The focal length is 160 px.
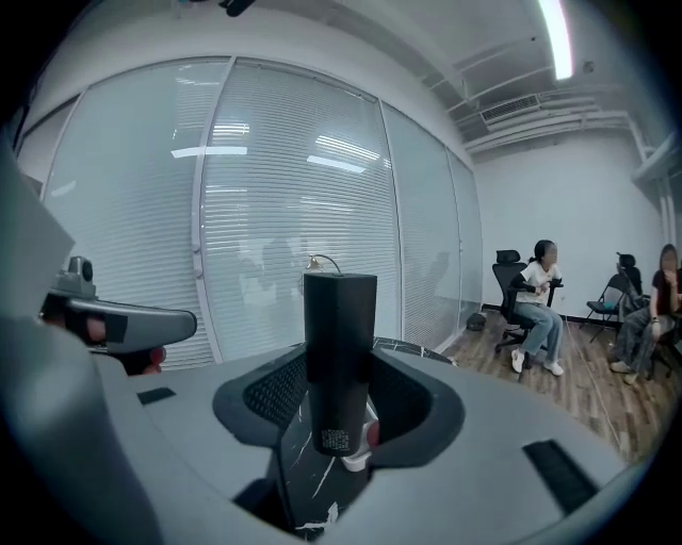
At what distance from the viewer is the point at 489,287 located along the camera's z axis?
6.330 ft

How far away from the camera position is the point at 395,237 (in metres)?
0.988

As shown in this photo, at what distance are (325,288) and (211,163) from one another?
2.664ft

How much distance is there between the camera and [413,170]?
109.0 cm

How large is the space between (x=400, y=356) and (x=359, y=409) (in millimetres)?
56

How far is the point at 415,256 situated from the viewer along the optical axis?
1.089 m

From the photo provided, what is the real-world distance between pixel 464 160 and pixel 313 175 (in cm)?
235.9

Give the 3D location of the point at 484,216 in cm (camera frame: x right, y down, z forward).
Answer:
(216.7, -82.7, 190.2)

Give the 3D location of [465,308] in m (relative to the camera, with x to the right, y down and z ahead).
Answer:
(1.491, 0.451, 1.640)

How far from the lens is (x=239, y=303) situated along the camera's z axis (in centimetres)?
58.4

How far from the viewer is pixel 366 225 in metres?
0.873

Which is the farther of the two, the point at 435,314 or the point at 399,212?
the point at 435,314

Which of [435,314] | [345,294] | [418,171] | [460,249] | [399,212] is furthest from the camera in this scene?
[460,249]

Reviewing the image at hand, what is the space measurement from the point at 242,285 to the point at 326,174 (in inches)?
26.11

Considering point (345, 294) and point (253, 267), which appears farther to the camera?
point (253, 267)

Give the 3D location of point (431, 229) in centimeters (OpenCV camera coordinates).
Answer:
(72.8, -33.9, 119.2)

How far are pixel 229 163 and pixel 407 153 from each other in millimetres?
1225

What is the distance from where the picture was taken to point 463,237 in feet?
5.036

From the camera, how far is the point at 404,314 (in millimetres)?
1050

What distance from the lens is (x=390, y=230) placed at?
0.966 metres

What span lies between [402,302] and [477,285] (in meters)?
1.727

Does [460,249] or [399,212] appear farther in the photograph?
[460,249]

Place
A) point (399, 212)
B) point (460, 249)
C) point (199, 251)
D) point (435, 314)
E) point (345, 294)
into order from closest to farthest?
1. point (345, 294)
2. point (199, 251)
3. point (399, 212)
4. point (435, 314)
5. point (460, 249)
